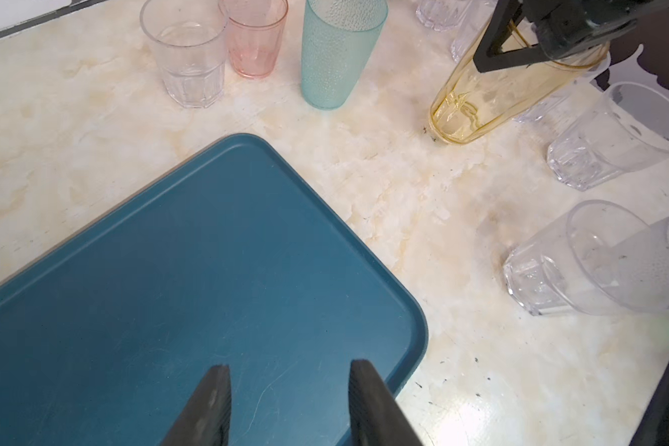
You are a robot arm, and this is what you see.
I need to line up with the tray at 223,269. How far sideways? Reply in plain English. Should be 5.5cm left.
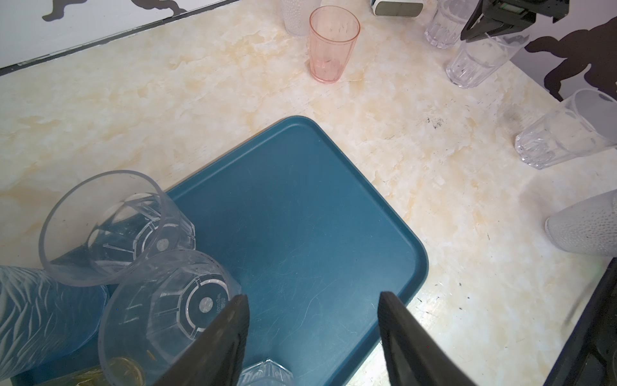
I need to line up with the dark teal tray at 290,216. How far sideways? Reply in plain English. Should be 2.4cm left.
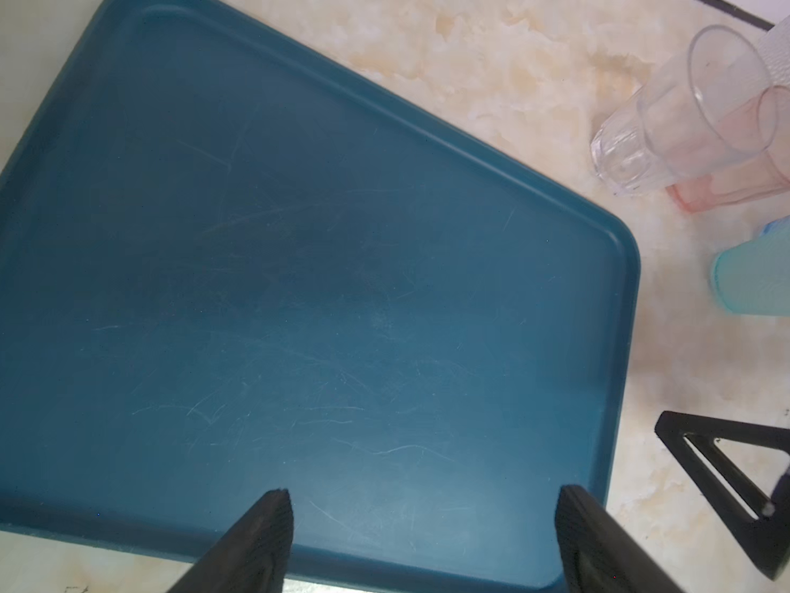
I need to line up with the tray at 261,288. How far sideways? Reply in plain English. Should be 9.0cm left.
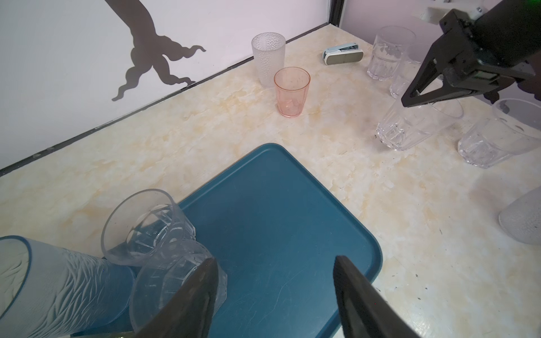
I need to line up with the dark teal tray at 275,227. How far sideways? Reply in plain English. Should be 0.5cm right.
